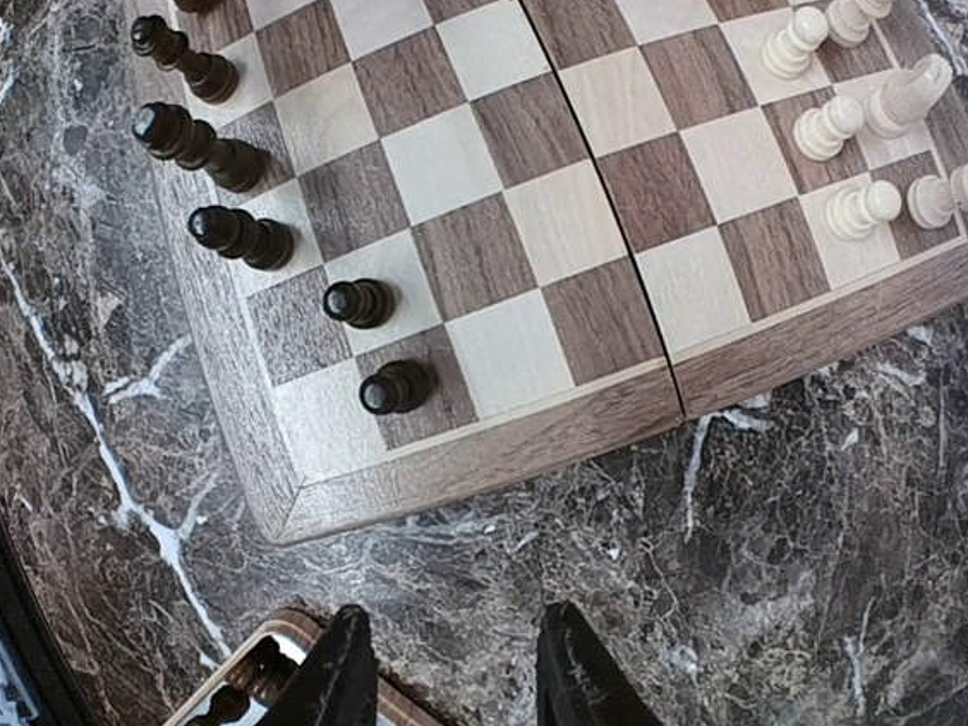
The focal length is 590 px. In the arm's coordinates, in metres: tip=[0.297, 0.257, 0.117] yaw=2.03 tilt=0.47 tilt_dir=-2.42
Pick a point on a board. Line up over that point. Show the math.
Board: pixel (522, 121)
Going straight down, the gripper lands at: (498, 486)
Offset right in the picture ~ 0.011 m
Offset up in the picture ~ 0.116 m
Picture right, in the arm's axes = (cos(yaw), sin(yaw)) = (cos(2.03), sin(2.03)) = (-0.443, 0.896)
Picture up, in the arm's axes = (-sin(yaw), cos(yaw)) = (-0.896, -0.443)
Move = offset right * picture right + offset up * picture up = 0.011 * (-0.443, 0.896) + 0.116 * (-0.896, -0.443) = (-0.109, -0.042) m
New position = tip + move = (0.297, 0.257) + (-0.109, -0.042) = (0.188, 0.215) m
Length of the move = sqrt((-0.109)**2 + (-0.042)**2) = 0.117 m
Already lined up (within 0.02 m)? 0.117 >= 0.02, so no
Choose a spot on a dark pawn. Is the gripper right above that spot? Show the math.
Dark pawn: pixel (208, 72)
Going straight down, the gripper lands at: (498, 486)
Offset right in the picture ~ -0.090 m
Offset up in the picture ~ 0.140 m
Picture right, in the arm's axes = (cos(yaw), sin(yaw)) = (cos(2.03), sin(2.03)) = (-0.443, 0.896)
Picture up, in the arm's axes = (-sin(yaw), cos(yaw)) = (-0.896, -0.443)
Move = offset right * picture right + offset up * picture up = -0.090 * (-0.443, 0.896) + 0.140 * (-0.896, -0.443) = (-0.086, -0.143) m
New position = tip + move = (0.297, 0.257) + (-0.086, -0.143) = (0.211, 0.114) m
Length of the move = sqrt((-0.086)**2 + (-0.143)**2) = 0.167 m
Lined up (within 0.02 m)? 0.167 >= 0.02, so no
